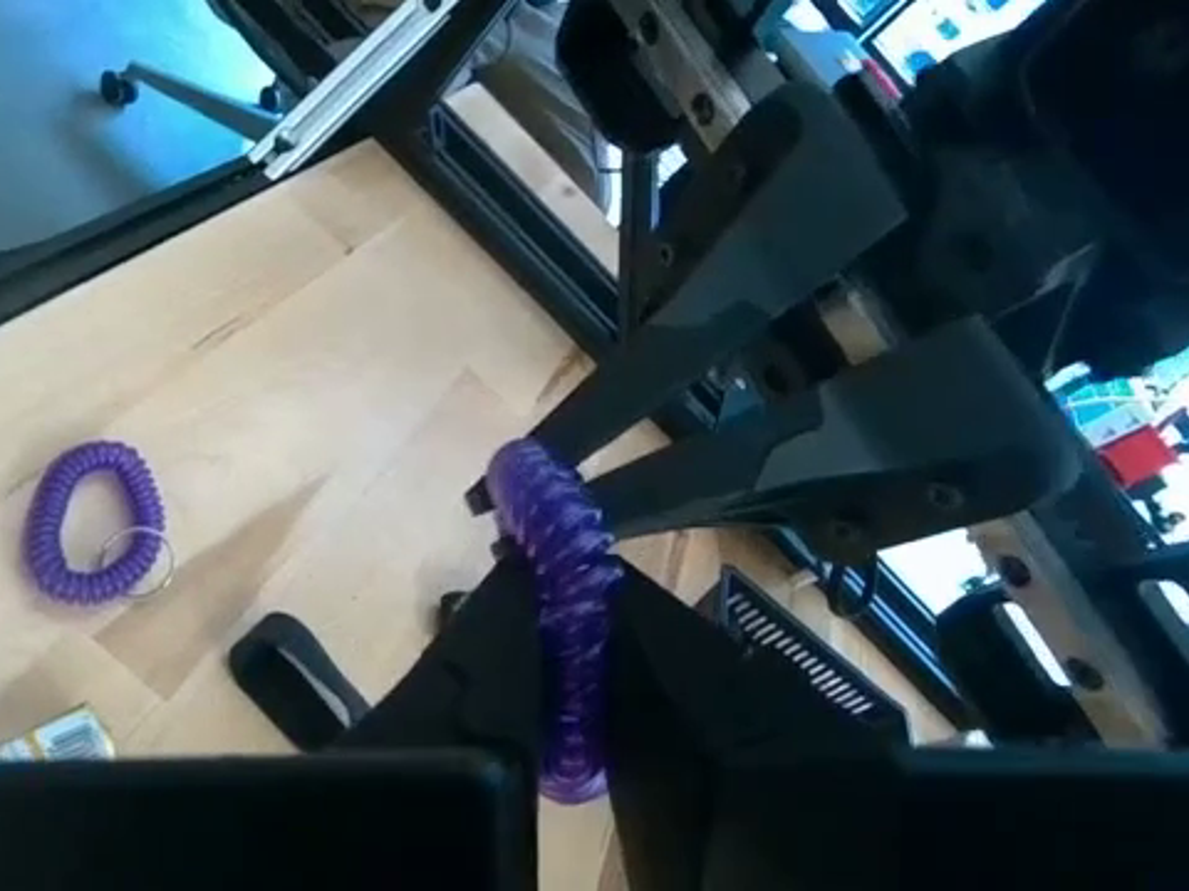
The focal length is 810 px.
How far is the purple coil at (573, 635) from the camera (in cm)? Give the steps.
True size ≈ 4.6 cm
Endpoints: (539, 444), (601, 793)
Size in the image = √((601 − 539)² + (793 − 444)²) = 354 px
Depth = focal length × true size ÷ size in the image = 810 × 4.6 ÷ 354 = 10.5 cm
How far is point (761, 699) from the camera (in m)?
0.07
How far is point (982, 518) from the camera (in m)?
0.12
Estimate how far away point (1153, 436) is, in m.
2.10
